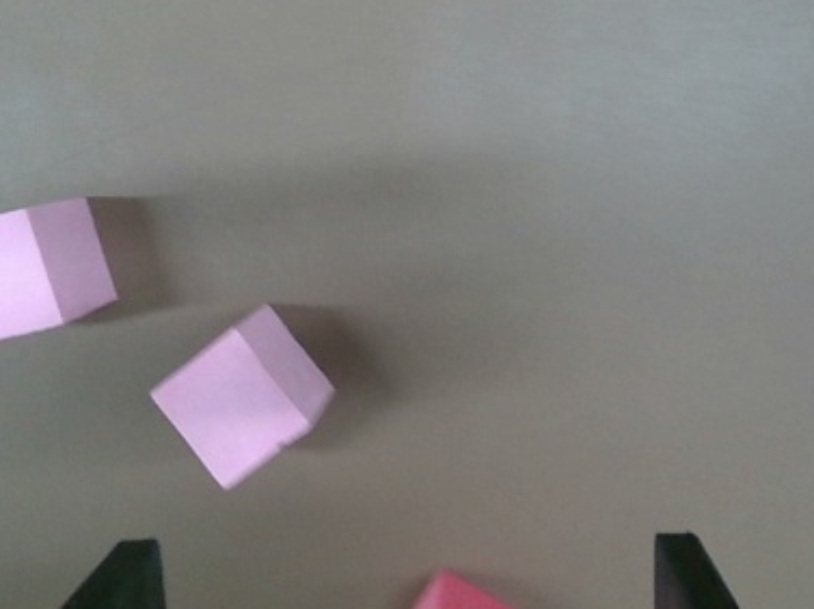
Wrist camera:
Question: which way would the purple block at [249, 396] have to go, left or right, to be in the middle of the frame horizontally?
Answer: Right.

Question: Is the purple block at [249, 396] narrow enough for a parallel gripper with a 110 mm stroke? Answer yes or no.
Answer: Yes.

